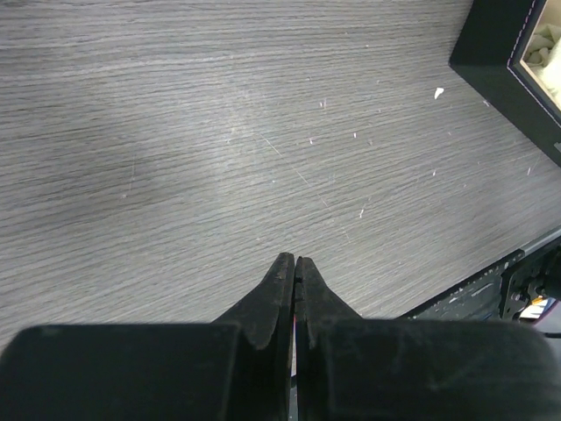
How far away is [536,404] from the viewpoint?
29mm

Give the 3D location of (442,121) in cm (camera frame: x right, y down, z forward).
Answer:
(12.4, -6.8, 28.4)

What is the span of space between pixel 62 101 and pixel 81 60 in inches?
0.72

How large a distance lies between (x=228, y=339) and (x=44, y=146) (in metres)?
0.158

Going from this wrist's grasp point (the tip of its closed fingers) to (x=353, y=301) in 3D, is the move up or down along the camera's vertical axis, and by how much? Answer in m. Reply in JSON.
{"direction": "down", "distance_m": 0.053}

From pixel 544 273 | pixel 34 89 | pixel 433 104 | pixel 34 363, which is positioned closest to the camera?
pixel 34 363

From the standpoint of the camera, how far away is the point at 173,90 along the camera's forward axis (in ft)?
0.584

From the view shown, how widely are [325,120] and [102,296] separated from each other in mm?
155

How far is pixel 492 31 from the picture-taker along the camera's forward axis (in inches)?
9.65

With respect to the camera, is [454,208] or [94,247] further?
[454,208]

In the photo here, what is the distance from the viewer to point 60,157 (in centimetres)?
16.3

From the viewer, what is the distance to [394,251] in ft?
0.993

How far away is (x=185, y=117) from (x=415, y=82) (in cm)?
16.3

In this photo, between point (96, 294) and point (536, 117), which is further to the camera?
point (536, 117)

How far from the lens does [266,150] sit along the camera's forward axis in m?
0.213

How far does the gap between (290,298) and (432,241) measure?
26.7 cm

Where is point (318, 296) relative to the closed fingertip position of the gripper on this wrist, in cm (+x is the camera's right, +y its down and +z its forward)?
(0.5, 0.3, -5.4)

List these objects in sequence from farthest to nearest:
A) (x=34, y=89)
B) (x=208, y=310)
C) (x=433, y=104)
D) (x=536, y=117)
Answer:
1. (x=536, y=117)
2. (x=433, y=104)
3. (x=208, y=310)
4. (x=34, y=89)

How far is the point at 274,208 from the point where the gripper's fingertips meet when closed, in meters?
0.082

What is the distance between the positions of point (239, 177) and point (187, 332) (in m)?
0.179

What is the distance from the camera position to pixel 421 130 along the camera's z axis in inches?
10.81

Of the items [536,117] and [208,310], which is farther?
[536,117]

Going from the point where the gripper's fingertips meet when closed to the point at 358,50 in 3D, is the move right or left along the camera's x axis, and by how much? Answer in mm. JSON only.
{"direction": "right", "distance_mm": 42}

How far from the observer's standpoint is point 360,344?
0.033m

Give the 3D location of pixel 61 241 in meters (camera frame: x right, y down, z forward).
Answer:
(-0.098, 0.014, 0.174)

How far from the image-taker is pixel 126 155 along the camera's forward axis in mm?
176

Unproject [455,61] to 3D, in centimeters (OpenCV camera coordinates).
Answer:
(12.5, -10.6, 26.4)
